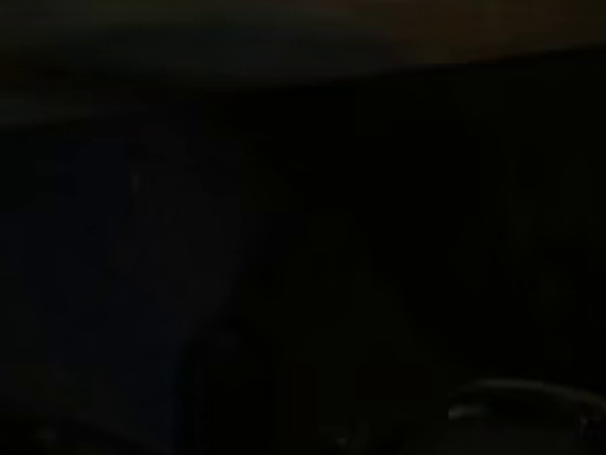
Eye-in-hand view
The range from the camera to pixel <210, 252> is 0.642 m.
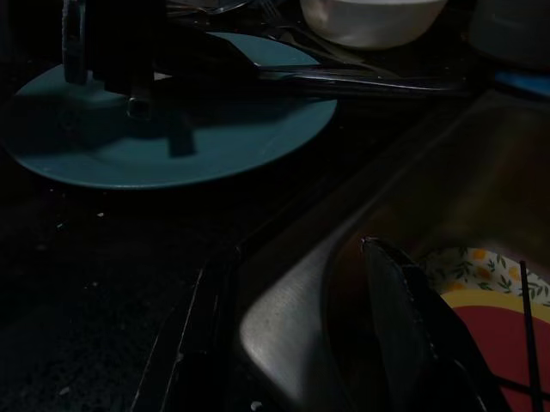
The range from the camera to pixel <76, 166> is 0.174 m.
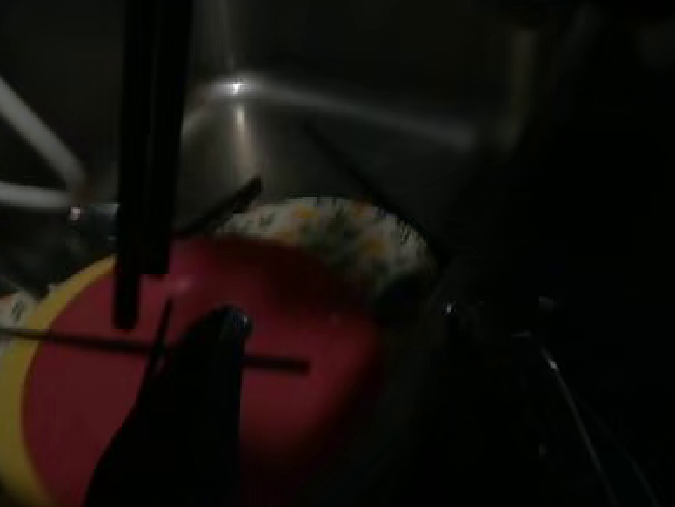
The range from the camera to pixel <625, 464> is 0.077 m.
